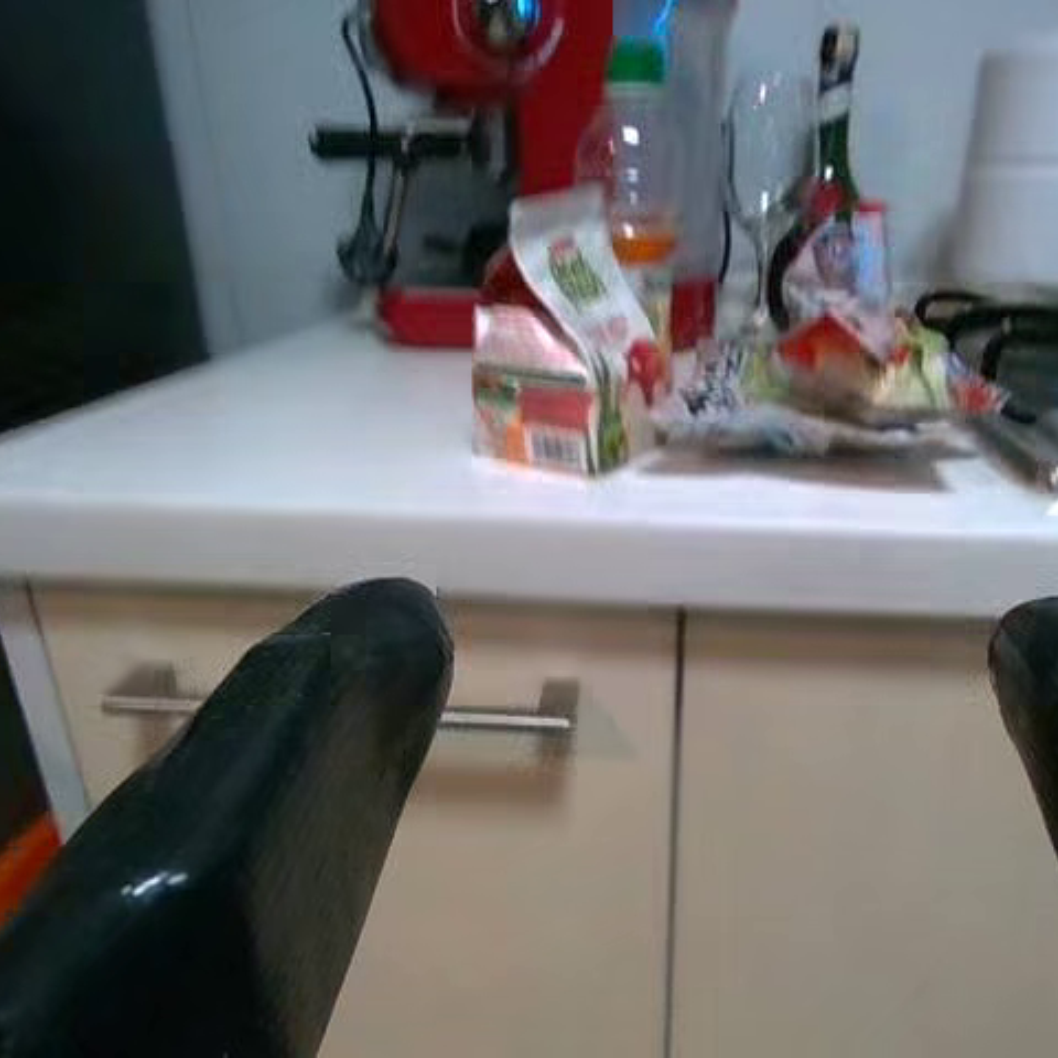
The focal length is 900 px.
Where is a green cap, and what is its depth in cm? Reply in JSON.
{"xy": [635, 60], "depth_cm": 41.6}
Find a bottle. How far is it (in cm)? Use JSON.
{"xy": [627, 155], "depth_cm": 42.2}
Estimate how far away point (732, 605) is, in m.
0.338
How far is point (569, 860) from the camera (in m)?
0.405
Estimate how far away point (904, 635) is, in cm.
35.1
